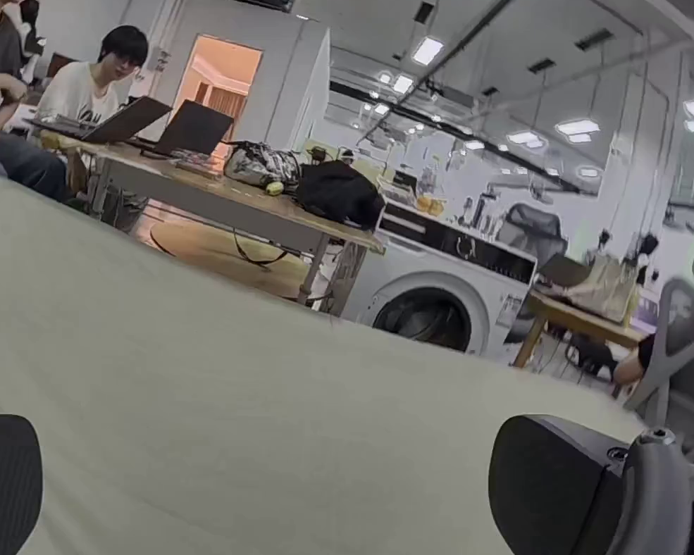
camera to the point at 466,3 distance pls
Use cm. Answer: 611.1 cm.
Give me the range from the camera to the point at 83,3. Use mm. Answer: It's about 3593 mm away.
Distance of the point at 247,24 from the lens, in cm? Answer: Close to 515.5 cm.
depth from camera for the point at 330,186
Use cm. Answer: Somewhere near 115.4 cm.
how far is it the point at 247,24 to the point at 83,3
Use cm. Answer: Roughly 251.4 cm.
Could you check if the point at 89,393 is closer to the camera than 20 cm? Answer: nope
